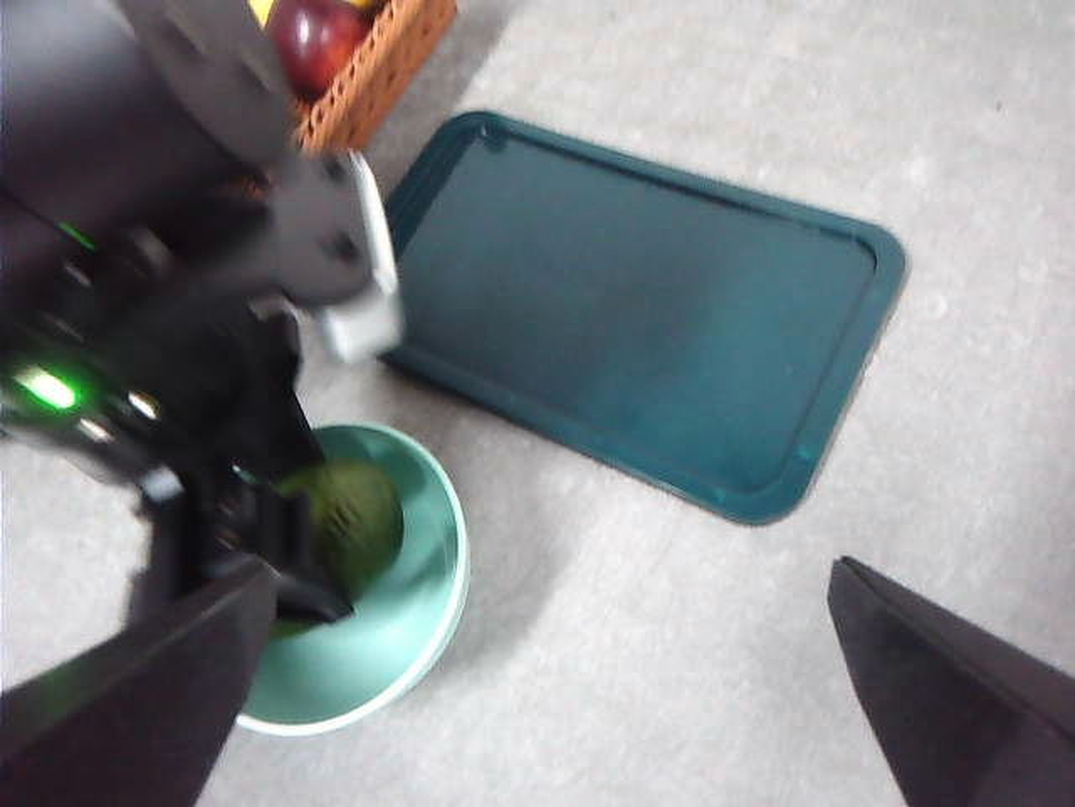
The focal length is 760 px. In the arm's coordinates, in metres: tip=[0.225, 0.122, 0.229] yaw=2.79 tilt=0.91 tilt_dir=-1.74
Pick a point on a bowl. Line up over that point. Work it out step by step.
Bowl: pixel (420, 624)
Spot straight below the gripper: (668, 731)
Error right in the picture ≈ -0.104 m
Error up in the picture ≈ 0.044 m
Picture right, in the arm's axes = (cos(yaw), sin(yaw)) = (cos(2.79), sin(2.79)) = (-0.939, 0.344)
Picture up, in the arm's axes = (-sin(yaw), cos(yaw)) = (-0.344, -0.939)
Move = error right × picture right + error up × picture up = -0.104 × (-0.939, 0.344) + 0.044 × (-0.344, -0.939) = (0.083, -0.077) m
Goal = tip + move = (0.225, 0.122) + (0.083, -0.077) = (0.308, 0.045) m
Length of the move = √(0.083² + (-0.077)²) = 0.113 m
Lined up before the move (within 0.02 m)? 0.113 ≥ 0.02, so no
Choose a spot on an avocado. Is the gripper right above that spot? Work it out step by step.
Avocado: pixel (346, 515)
Spot straight below the gripper: (668, 731)
Error right in the picture ≈ -0.109 m
Error up in the picture ≈ 0.069 m
Picture right, in the arm's axes = (cos(yaw), sin(yaw)) = (cos(2.79), sin(2.79)) = (-0.939, 0.344)
Picture up, in the arm's axes = (-sin(yaw), cos(yaw)) = (-0.344, -0.939)
Move = error right × picture right + error up × picture up = -0.109 × (-0.939, 0.344) + 0.069 × (-0.344, -0.939) = (0.079, -0.102) m
Goal = tip + move = (0.225, 0.122) + (0.079, -0.102) = (0.304, 0.020) m
Length of the move = √(0.079² + (-0.102)²) = 0.129 m
Lined up (within 0.02 m)? 0.129 ≥ 0.02, so no
